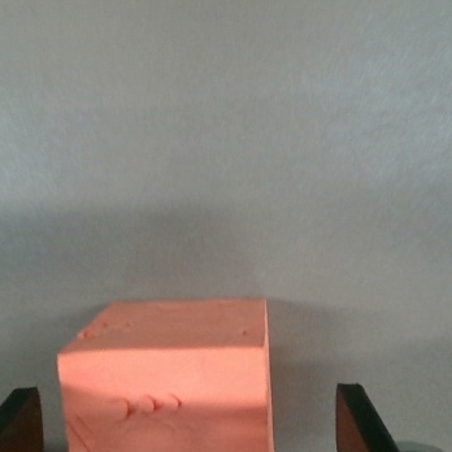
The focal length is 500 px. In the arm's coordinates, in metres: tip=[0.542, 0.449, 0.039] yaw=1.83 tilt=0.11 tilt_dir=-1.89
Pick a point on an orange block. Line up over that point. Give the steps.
Orange block: at (165, 389)
Going straight down, the gripper lands at: (189, 395)
Error right in the picture ≈ -0.002 m
Error up in the picture ≈ 0.013 m
Picture right, in the arm's axes = (cos(yaw), sin(yaw)) = (cos(1.83), sin(1.83)) = (-0.256, 0.967)
Picture up, in the arm's axes = (-sin(yaw), cos(yaw)) = (-0.967, -0.256)
Move = error right × picture right + error up × picture up = -0.002 × (-0.256, 0.967) + 0.013 × (-0.967, -0.256) = (-0.012, -0.005) m
Target = tip + move = (0.542, 0.449) + (-0.012, -0.005) = (0.530, 0.444) m
Distance to move = √((-0.012)² + (-0.005)²) = 0.013 m
Already lined up (within 0.02 m)? 0.013 < 0.02, so yes
